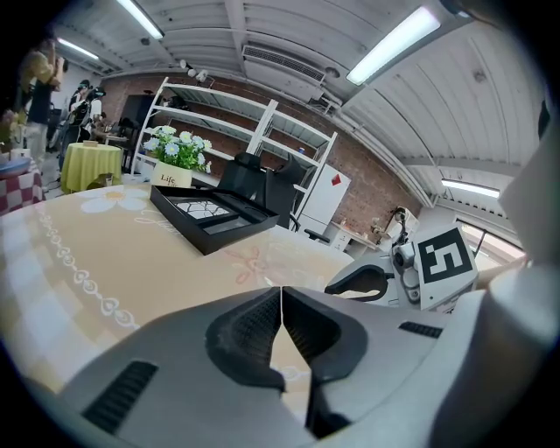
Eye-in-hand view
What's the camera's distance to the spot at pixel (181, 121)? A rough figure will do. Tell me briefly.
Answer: Close to 179 centimetres.
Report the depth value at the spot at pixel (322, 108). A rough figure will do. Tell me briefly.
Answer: It's roughly 188 centimetres from the lens.
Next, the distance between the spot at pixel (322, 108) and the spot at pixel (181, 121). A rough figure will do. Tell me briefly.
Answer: Straight line: 265 centimetres.
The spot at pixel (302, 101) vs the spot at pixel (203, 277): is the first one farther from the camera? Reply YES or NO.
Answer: YES
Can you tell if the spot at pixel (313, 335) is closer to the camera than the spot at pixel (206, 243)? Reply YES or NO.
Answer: YES
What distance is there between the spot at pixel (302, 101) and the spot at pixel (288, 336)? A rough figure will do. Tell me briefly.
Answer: It comes to 291 centimetres.
